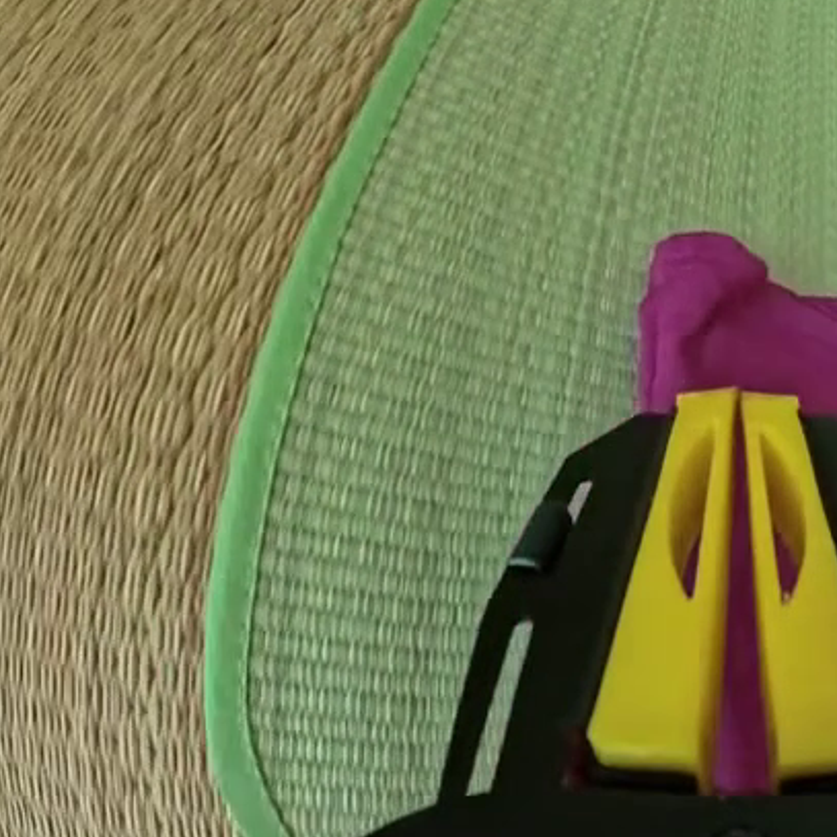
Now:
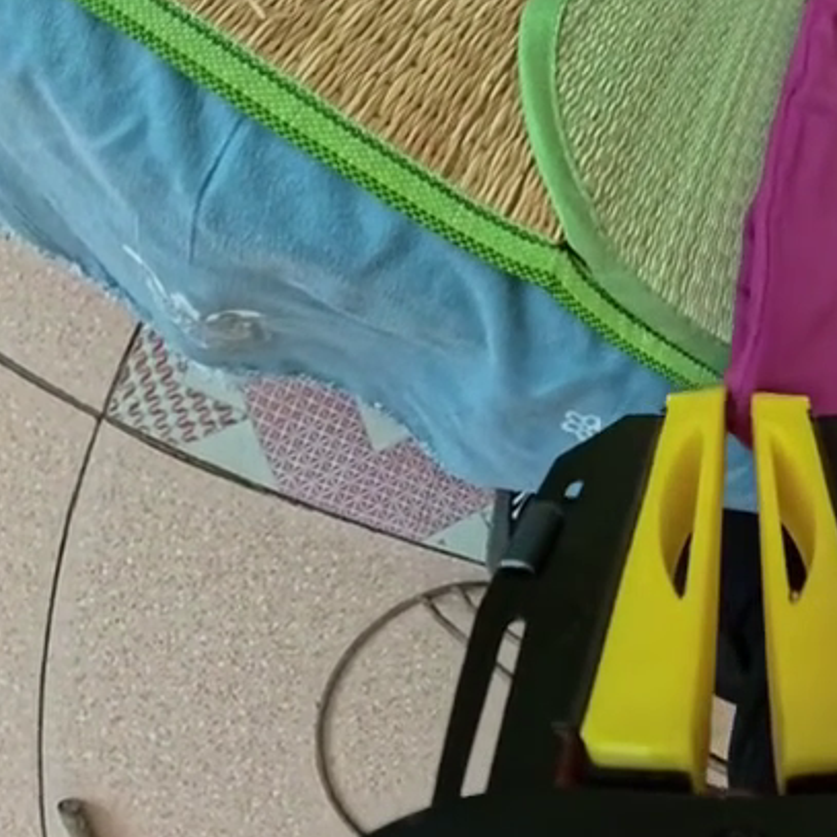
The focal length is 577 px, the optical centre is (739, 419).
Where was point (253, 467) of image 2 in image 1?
hidden
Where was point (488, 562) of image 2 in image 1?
hidden
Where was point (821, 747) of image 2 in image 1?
on the gripper
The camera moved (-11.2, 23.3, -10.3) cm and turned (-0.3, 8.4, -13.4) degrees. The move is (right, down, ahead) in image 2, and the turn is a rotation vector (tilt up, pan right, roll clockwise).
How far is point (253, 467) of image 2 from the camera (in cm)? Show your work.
In image 1: hidden, so can't triangulate
Depth by eye ≈ 55.1 cm
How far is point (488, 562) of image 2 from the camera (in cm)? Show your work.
In image 1: hidden, so can't triangulate
Depth by eye ≈ 78.8 cm
